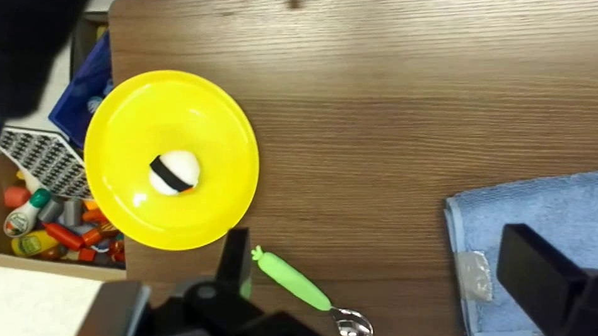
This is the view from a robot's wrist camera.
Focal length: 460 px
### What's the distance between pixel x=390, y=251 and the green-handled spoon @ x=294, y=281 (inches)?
4.1

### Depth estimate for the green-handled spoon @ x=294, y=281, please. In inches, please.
18.4

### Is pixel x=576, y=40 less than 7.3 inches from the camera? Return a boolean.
False

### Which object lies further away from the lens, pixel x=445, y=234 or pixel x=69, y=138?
pixel x=69, y=138

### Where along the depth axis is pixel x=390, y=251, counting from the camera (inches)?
18.5

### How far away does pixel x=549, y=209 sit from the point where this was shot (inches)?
16.7

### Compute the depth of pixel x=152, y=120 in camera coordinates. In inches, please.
19.1

